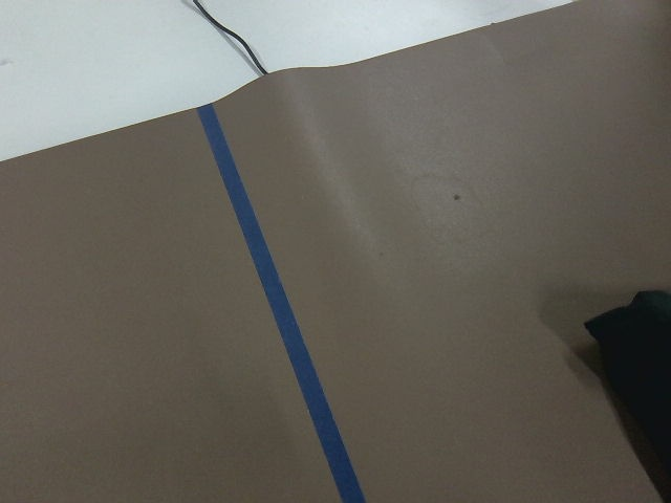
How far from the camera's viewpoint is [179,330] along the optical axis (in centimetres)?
25.3

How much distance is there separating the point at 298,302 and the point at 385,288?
4.8cm

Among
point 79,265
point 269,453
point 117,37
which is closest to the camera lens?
point 269,453

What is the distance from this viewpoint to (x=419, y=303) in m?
0.265

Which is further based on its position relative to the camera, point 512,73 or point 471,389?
point 512,73

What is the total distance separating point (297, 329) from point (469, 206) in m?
0.125

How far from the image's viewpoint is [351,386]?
24.6 cm

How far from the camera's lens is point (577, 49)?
341 millimetres

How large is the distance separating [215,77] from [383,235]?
0.881 feet

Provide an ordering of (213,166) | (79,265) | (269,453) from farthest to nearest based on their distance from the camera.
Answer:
(213,166), (79,265), (269,453)

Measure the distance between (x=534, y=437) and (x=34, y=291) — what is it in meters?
0.267

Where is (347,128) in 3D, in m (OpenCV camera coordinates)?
(0.007, -0.079, 0.307)

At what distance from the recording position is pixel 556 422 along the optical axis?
242 millimetres

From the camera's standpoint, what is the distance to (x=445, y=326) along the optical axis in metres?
0.260

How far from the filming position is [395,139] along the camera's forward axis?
30.6cm

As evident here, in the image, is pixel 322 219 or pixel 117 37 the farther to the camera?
pixel 117 37

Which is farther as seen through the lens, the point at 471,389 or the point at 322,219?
the point at 322,219

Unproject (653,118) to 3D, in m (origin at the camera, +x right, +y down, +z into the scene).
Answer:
(0.210, -0.090, 0.321)

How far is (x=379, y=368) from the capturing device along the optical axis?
0.822ft

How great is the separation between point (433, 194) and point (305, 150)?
0.082 m

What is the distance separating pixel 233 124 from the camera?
0.303m

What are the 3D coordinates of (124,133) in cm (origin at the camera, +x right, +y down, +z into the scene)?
(-12.9, -7.4, 29.7)

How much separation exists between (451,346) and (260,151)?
159 mm
